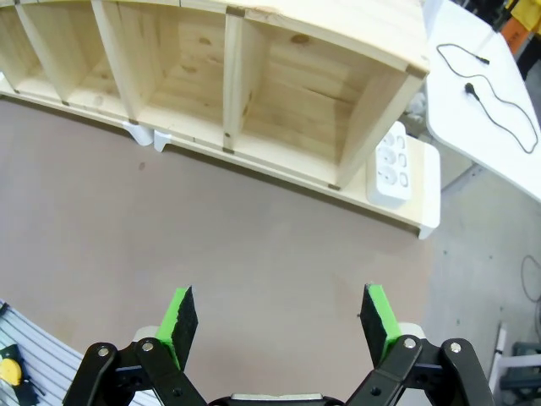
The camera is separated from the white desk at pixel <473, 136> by 72.7 centimetres.
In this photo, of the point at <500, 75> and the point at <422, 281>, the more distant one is the point at <500, 75>.
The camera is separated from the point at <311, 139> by 53.3 centimetres.
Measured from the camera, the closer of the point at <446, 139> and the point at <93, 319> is the point at <93, 319>.
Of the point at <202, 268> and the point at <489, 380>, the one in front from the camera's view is the point at <202, 268>.
